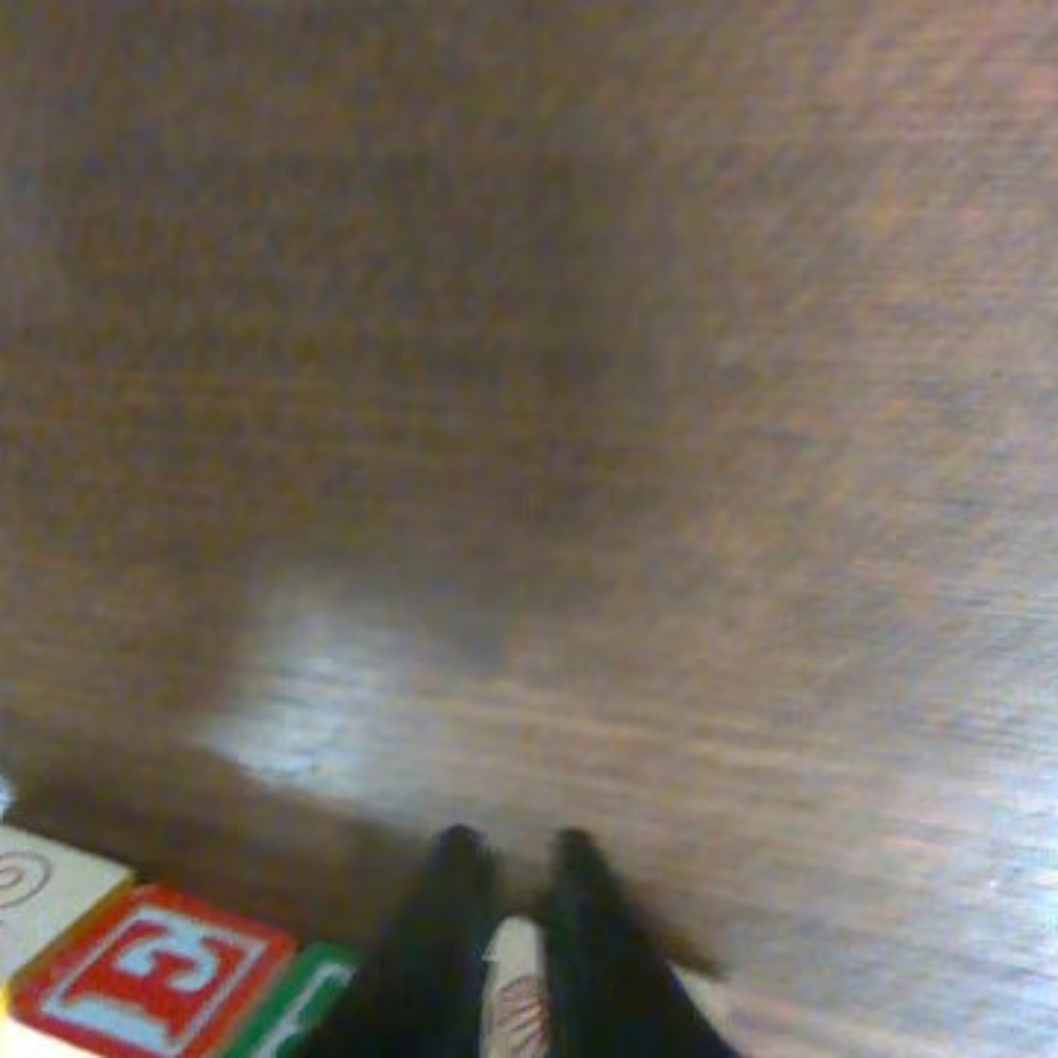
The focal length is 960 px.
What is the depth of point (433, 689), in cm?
12.5
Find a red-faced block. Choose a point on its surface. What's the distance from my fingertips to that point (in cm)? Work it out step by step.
Where the fingertips would meet: pixel (509, 875), depth ≈ 9.5 cm
Red-faced block: pixel (145, 994), depth ≈ 13.1 cm
Ahead = object depth − fingertip depth = 13.1 − 9.5 = 3.6 cm
Right of the fingertips ≈ -5.1 cm
Down from the fingertips ≈ 3.0 cm
Straight-line distance = √(ahead² + right² + down²) = √(3.6² + (-5.1)² + 3.0²) = 6.9 cm
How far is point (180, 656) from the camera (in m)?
0.138
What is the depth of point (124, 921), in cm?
14.4
